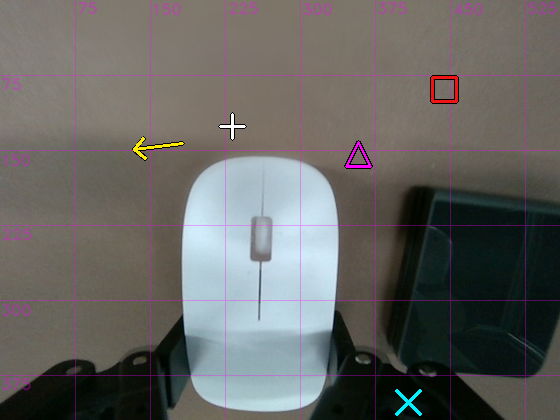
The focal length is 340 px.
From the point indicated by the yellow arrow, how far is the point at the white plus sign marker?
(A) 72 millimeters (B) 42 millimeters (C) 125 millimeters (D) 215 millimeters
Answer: B
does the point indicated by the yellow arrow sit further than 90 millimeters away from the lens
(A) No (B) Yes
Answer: B
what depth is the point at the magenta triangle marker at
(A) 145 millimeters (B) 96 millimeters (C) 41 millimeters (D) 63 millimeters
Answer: A
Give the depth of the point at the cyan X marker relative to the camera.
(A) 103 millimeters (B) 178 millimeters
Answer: A
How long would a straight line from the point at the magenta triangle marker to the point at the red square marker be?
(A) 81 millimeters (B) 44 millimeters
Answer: B
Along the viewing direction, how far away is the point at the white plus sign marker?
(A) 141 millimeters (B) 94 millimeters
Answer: A
